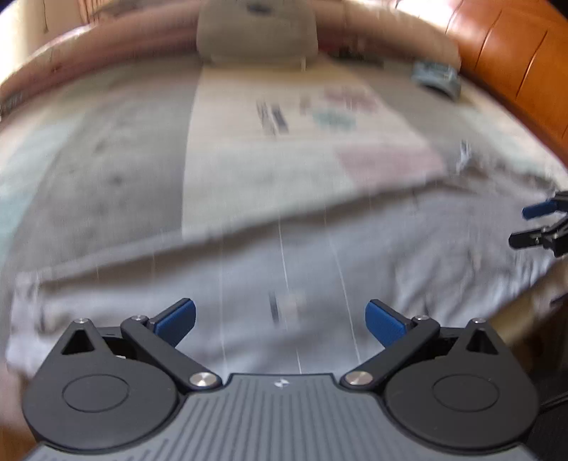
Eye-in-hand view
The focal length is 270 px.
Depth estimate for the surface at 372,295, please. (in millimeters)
189

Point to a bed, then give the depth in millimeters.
107,142, 300 mm

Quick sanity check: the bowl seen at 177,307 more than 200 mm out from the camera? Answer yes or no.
not in this picture

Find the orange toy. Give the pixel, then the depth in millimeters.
not in the image

